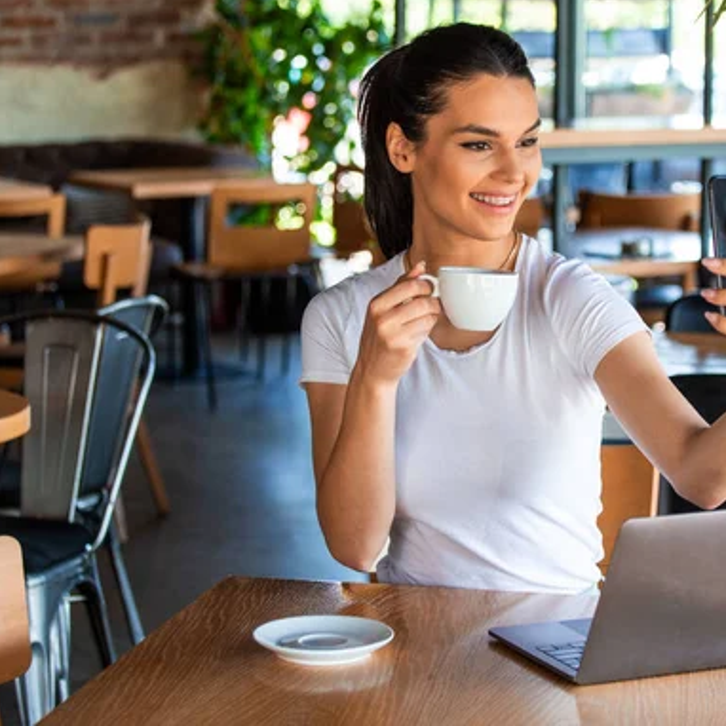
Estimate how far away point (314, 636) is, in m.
1.727
